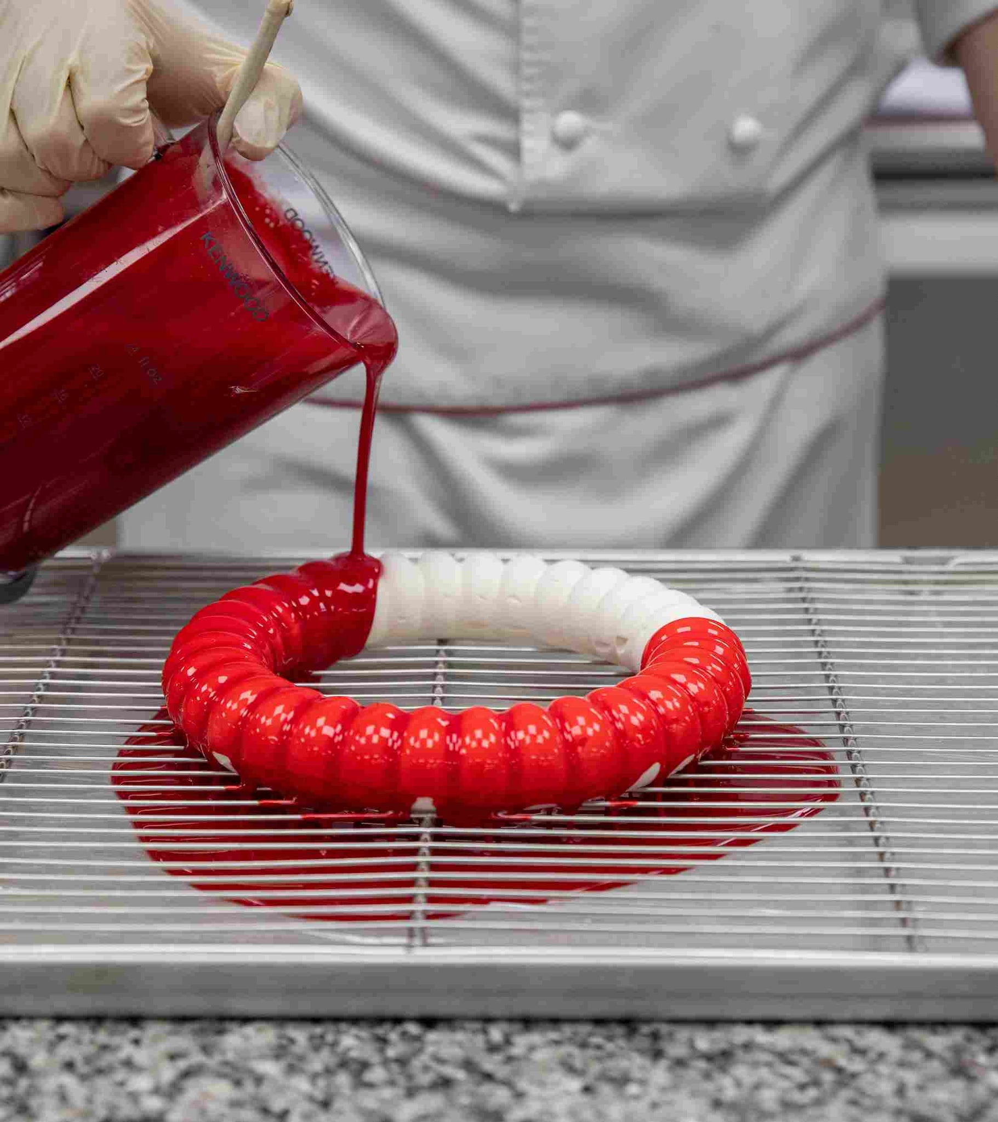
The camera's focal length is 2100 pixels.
What length does the ring-shaped dessert have?
A. 38 centimeters
B. 20 centimeters
C. 136 centimeters
D. 72 centimeters
B.

